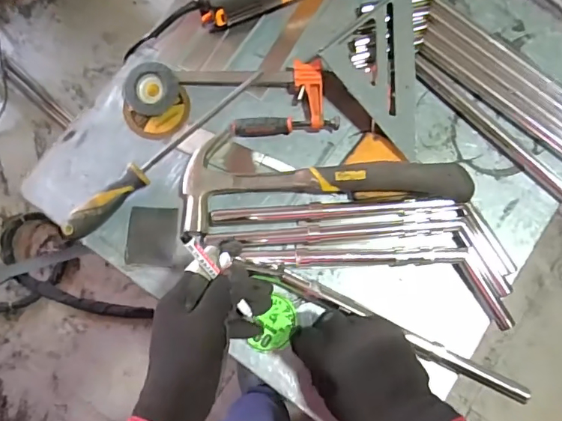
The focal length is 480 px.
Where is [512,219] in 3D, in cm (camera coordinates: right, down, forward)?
(28.1, 1.1, 57.5)

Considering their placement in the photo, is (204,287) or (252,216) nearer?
(204,287)

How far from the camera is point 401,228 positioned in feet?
1.81

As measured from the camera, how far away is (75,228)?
21.67 inches

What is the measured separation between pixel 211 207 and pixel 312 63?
218mm

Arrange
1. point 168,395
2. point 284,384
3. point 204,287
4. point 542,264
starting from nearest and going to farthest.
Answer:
point 168,395 → point 204,287 → point 284,384 → point 542,264

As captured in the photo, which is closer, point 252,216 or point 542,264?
point 252,216

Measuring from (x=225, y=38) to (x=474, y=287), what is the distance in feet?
1.46

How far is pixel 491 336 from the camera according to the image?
148.8 cm

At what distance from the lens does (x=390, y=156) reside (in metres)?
0.57

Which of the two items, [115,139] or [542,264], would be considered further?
[542,264]

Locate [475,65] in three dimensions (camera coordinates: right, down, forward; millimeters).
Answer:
(252, -187, 616)

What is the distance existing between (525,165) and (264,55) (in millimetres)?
362

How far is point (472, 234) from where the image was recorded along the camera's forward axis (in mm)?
556

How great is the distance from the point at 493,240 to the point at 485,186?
7.0 centimetres

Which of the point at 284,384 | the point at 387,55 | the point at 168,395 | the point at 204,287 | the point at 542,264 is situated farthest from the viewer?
the point at 542,264

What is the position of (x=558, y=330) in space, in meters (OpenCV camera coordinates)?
(0.856, 0.371, 1.448)

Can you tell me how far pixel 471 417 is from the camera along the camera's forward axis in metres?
1.39

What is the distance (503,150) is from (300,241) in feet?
0.92

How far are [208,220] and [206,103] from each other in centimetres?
15.5

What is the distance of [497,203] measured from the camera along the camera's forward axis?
0.58 meters

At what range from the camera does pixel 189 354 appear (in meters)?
0.40

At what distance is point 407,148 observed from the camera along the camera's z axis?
1.843ft
